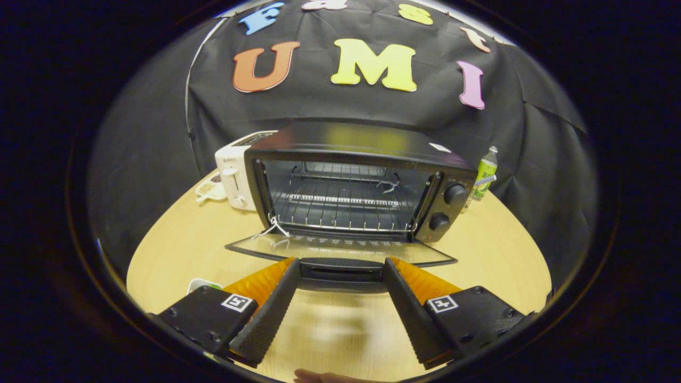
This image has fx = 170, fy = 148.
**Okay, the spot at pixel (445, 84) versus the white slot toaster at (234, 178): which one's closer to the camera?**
The white slot toaster at (234, 178).

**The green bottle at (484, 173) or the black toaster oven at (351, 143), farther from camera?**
The green bottle.

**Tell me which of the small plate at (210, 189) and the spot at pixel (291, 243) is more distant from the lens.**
The small plate at (210, 189).

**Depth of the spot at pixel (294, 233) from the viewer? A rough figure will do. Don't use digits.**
Thirty-one centimetres.

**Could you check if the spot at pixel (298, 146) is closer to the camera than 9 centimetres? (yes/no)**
No.

